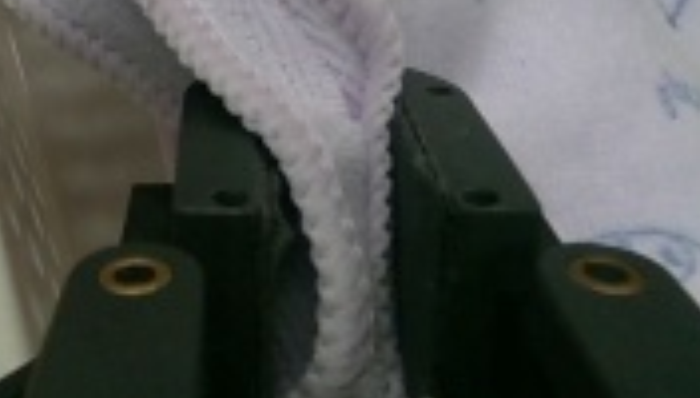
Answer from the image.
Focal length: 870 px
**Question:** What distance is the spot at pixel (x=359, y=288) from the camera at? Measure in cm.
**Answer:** It's about 9.2 cm away.

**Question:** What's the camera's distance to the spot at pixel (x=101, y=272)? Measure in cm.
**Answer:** That's 7.0 cm.

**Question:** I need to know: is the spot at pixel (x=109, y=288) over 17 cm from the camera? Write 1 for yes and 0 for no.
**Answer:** 0

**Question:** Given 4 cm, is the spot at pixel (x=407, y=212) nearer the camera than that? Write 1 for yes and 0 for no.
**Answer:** 0

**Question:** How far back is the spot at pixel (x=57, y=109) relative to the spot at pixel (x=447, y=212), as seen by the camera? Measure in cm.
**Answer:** 11.6 cm farther.

